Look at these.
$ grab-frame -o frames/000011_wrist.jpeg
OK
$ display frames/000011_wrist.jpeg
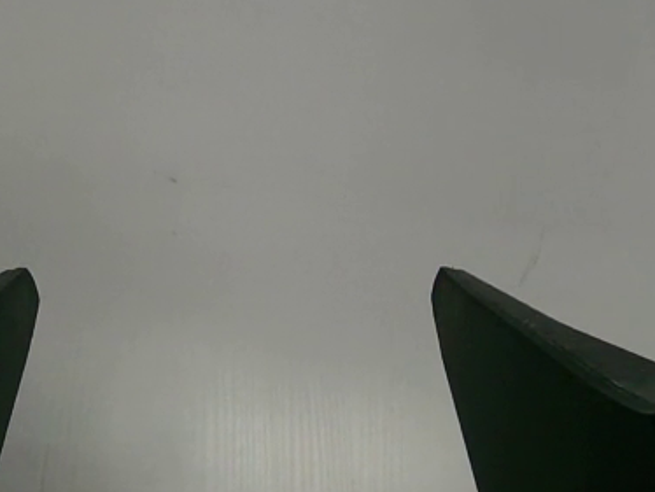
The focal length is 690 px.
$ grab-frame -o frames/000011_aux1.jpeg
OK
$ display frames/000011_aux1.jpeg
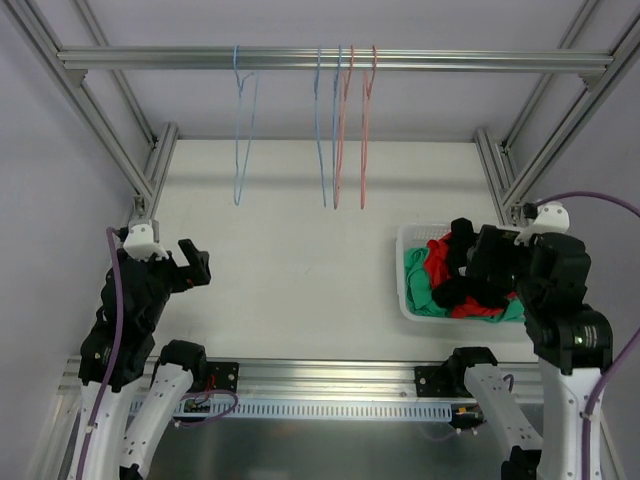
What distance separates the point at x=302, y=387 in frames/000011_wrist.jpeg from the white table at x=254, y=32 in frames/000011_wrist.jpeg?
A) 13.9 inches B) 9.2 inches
B
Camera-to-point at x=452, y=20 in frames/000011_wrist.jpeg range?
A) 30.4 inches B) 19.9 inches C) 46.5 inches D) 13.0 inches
B
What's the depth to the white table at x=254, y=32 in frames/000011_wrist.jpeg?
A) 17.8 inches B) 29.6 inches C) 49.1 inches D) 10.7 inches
A
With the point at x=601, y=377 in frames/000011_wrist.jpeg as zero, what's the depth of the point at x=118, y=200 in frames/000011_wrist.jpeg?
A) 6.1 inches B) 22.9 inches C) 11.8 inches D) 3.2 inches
C
